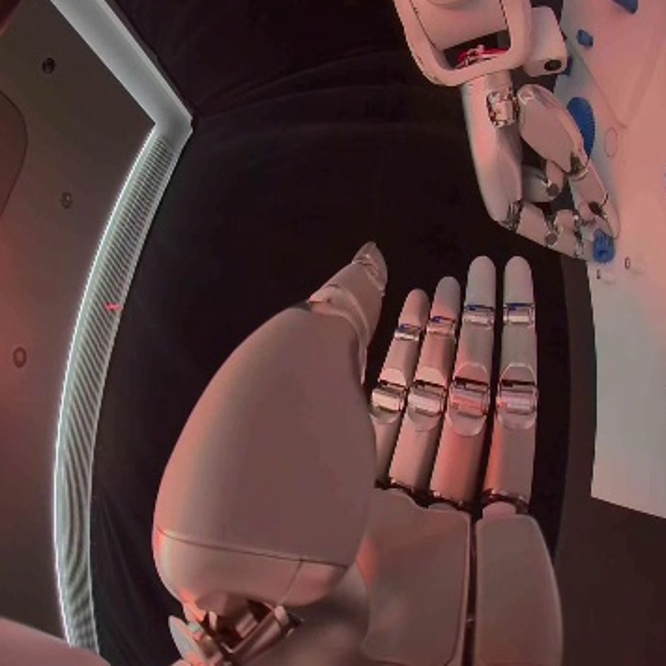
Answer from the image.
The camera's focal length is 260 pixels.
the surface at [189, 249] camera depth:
35.0 inches
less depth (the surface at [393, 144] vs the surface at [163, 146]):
the surface at [393, 144]
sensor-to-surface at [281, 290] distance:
26.3 inches
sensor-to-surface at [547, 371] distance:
16.1 inches
